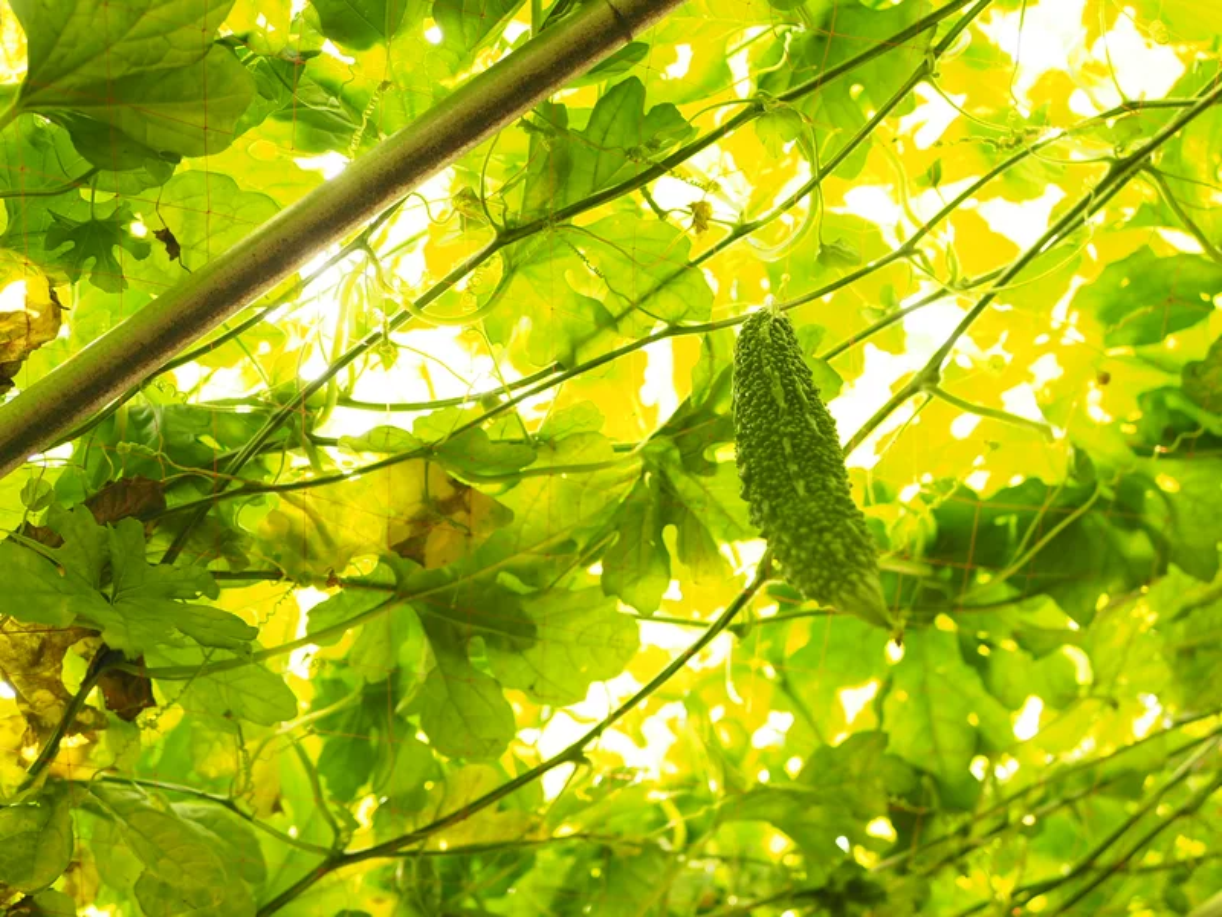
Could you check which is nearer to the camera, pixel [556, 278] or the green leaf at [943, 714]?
pixel [556, 278]
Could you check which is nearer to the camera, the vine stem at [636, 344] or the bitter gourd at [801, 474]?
the bitter gourd
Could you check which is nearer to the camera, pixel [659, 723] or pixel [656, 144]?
pixel [656, 144]
